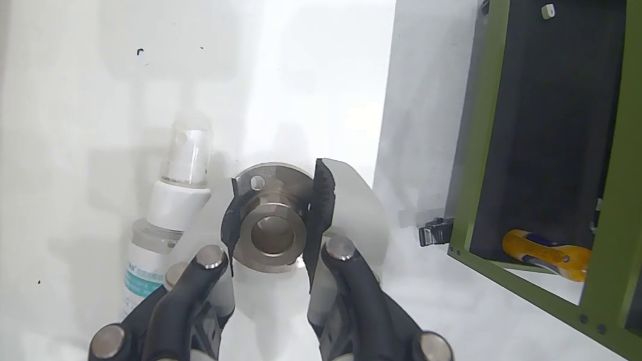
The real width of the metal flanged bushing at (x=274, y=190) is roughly 0.025 m.
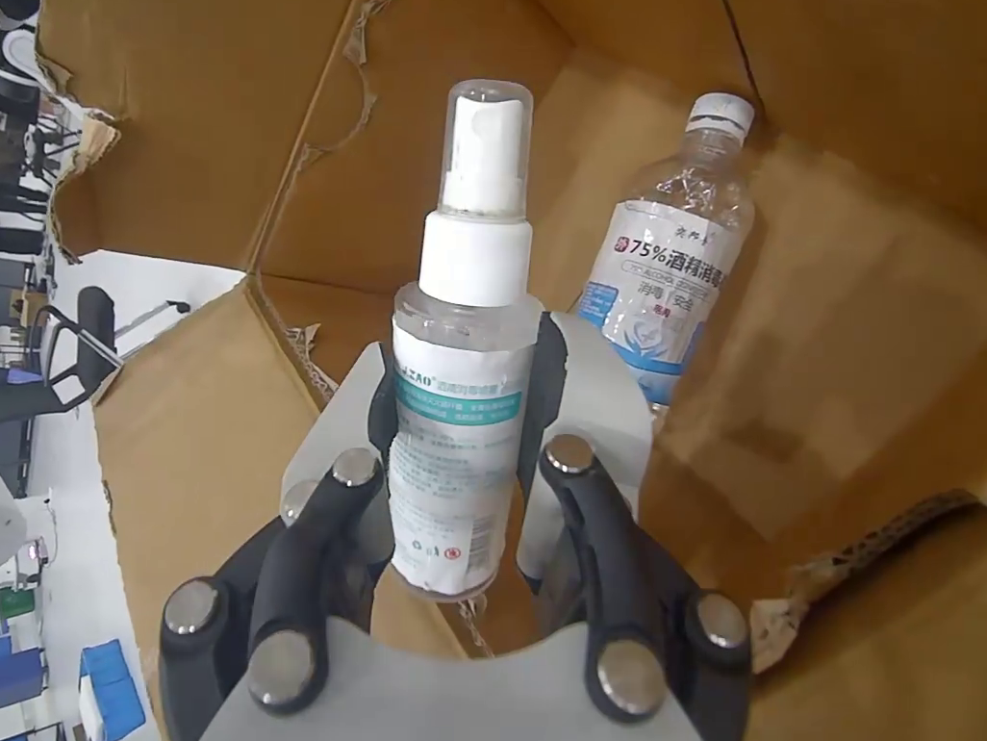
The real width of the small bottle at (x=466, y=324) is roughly 0.034 m.
